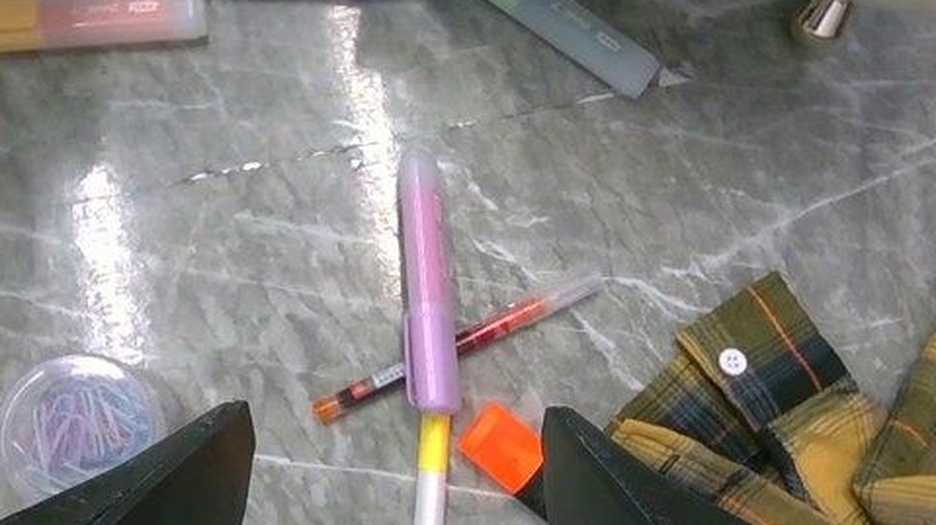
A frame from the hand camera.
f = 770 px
How big is the gap between the gripper tips and the small orange square near column 501, row 444?
A) 190mm
B) 68mm
C) 113mm
D) 318mm
=> A
The thin red pen near column 532, row 315, left or right of the fingertips, and how much?
A) 55mm left
B) 55mm right
=> B
How far is it, along the gripper's heading, from the fingertips to the thin red pen near column 532, row 315?
A) 147mm
B) 1279mm
C) 622mm
D) 303mm
=> A
if the hand moves 70mm straight ahead, does it still fall short of the pink marker near column 428, row 283
A) No
B) Yes
=> B
What's the left-right separation from the fingertips to the pink marker near column 428, row 283?
=> 8mm right
